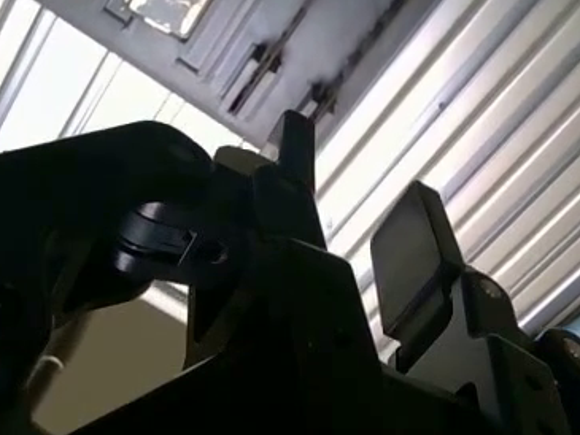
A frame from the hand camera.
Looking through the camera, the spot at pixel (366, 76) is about 32.8cm away.
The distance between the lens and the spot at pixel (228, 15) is 31.4cm.
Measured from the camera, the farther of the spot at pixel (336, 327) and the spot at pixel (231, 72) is the spot at pixel (231, 72).
